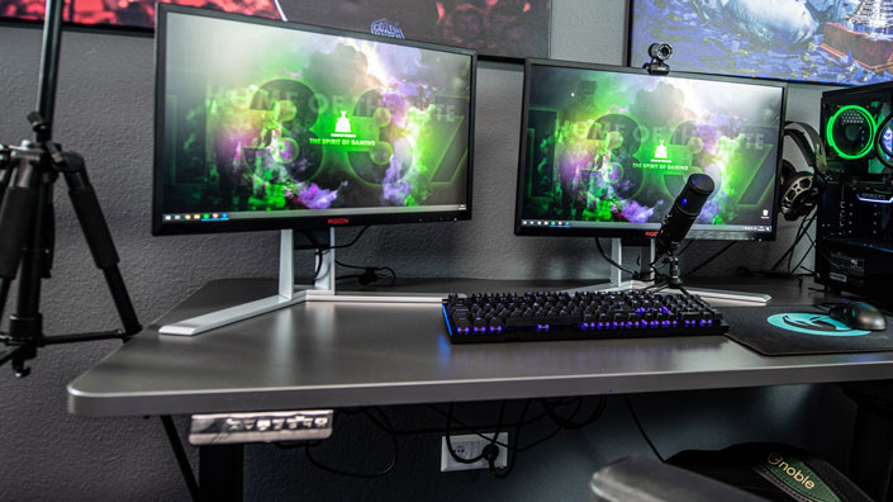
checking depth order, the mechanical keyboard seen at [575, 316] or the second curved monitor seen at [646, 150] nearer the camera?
the mechanical keyboard

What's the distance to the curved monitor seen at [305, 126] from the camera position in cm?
~132 centimetres

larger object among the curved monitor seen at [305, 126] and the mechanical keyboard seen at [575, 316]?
the curved monitor

